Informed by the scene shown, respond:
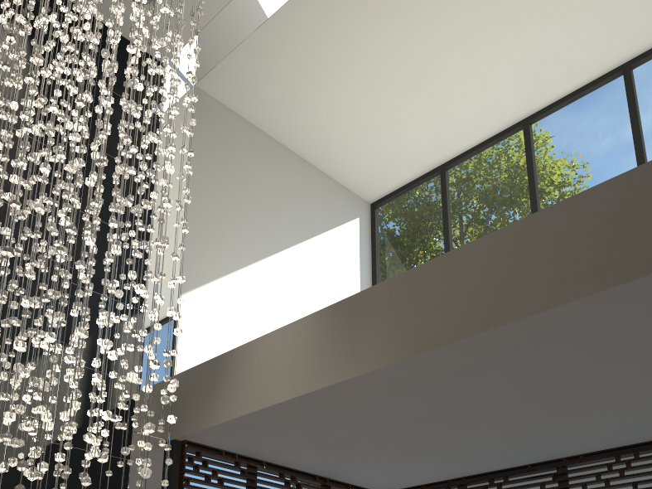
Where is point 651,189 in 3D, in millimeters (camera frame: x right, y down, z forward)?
(1314, -202, 3124)

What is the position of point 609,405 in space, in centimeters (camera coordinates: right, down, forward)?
(168, 94, 422)

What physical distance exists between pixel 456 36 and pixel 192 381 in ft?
11.1

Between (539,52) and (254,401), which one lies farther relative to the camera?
(539,52)

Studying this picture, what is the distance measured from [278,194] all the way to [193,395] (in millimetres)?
2514

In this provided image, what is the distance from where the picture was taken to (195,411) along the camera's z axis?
15.6 feet

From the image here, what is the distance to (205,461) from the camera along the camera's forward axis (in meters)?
4.87

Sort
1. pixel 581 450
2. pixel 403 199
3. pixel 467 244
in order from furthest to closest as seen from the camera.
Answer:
pixel 403 199, pixel 581 450, pixel 467 244

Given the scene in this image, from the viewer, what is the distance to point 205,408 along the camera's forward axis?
4.68 meters

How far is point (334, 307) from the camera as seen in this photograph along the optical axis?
4.18m

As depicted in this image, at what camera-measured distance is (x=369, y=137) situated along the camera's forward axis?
23.3ft

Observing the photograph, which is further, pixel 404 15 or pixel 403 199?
pixel 403 199

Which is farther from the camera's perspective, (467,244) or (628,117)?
(628,117)

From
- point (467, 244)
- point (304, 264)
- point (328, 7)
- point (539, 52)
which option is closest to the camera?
point (467, 244)

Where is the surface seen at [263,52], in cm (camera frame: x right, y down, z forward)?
(-51, -147, 626)

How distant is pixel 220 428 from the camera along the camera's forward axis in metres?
4.59

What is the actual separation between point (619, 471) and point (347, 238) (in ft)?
11.6

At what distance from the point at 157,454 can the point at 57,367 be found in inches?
58.6

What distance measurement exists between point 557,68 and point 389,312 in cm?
346

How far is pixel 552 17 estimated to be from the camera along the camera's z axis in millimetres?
6056

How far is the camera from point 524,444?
16.0 feet

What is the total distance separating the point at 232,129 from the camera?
6.68 metres

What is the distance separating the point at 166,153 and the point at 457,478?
3.54 meters
